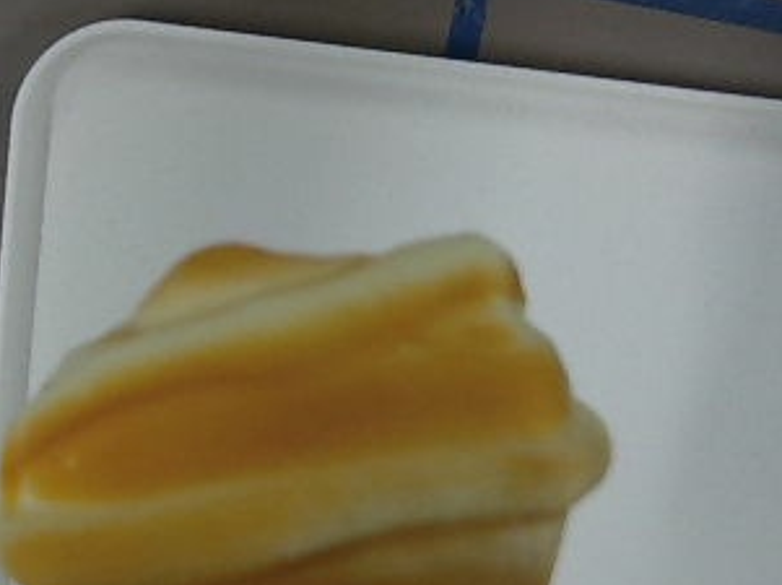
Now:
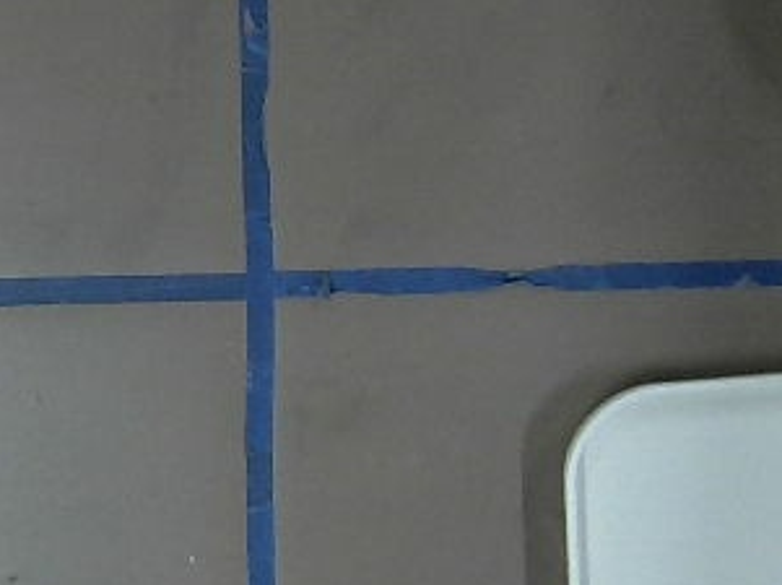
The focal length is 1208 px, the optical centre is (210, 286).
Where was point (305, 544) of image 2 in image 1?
out of view
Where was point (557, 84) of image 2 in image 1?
out of view
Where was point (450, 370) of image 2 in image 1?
out of view
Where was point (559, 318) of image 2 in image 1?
out of view
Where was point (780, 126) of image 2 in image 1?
out of view
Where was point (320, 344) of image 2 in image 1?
out of view
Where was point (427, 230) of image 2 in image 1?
out of view
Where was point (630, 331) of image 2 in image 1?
out of view
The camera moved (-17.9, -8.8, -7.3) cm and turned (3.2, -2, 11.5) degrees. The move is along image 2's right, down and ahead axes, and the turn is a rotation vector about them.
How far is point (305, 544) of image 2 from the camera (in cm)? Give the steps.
Match in image 1: out of view, so can't triangulate
Depth by eye ≈ 44.7 cm
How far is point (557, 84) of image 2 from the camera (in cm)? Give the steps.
Match in image 1: out of view, so can't triangulate
Depth by eye ≈ 42.2 cm
